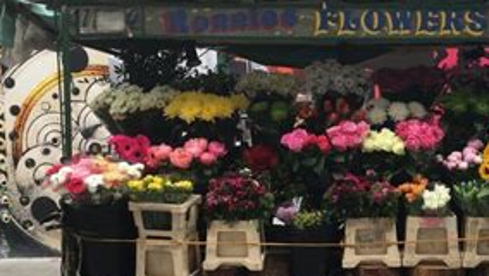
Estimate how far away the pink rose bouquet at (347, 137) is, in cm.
476.2
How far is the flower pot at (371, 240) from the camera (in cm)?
458.6
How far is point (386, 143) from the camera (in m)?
4.73
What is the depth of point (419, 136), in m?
4.76
